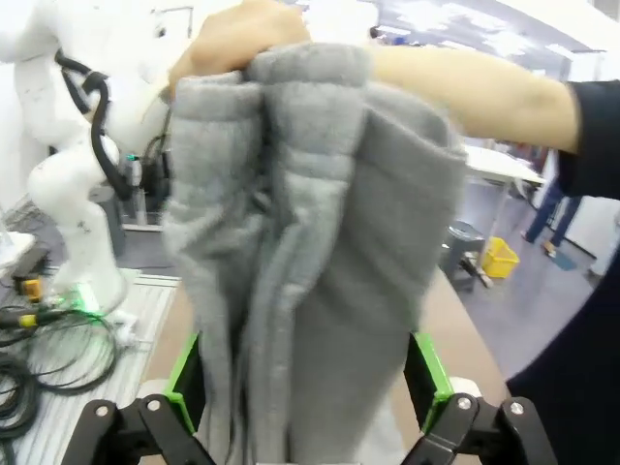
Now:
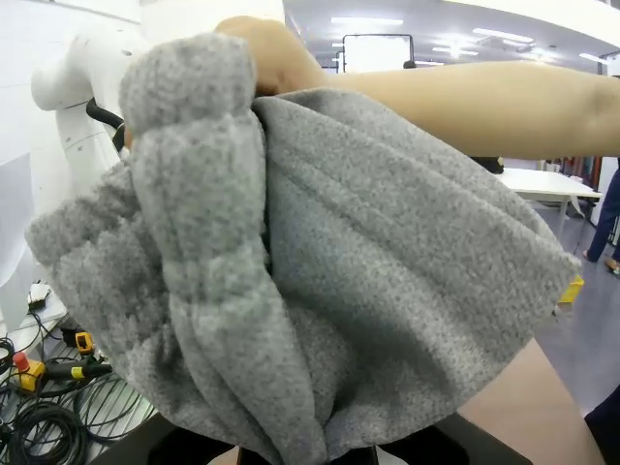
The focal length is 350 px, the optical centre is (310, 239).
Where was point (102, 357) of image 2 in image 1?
[53, 305]
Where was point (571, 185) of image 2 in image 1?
[516, 168]
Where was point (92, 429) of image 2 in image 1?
[41, 378]
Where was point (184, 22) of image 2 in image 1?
out of view
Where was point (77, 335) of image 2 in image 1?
[27, 283]
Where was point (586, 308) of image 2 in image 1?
[519, 286]
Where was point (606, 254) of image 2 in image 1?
[544, 237]
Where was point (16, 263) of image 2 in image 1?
out of view
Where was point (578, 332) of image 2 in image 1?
[509, 308]
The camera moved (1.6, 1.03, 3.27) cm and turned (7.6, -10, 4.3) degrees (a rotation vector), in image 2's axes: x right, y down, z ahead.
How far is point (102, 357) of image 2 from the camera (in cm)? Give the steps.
Same point in image 1: (53, 305)
Lens distortion: too large to triangulate
Estimated depth ≈ 68.3 cm
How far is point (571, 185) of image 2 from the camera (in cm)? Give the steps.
Same point in image 1: (516, 168)
Lens distortion: too large to triangulate
Estimated depth ≈ 176.0 cm
